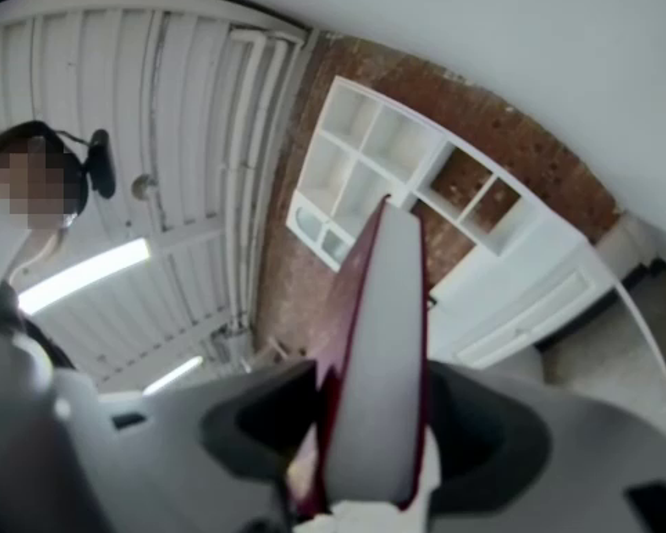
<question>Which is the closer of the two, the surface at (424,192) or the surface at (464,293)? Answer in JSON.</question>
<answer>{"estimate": "surface at (424,192)"}</answer>
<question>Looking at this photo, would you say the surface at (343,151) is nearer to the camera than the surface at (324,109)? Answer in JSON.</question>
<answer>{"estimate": false}</answer>
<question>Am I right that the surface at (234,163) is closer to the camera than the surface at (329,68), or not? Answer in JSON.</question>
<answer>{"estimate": false}</answer>
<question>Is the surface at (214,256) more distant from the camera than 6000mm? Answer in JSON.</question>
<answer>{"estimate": false}</answer>
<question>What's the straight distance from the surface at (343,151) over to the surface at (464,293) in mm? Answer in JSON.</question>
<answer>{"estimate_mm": 1204}</answer>
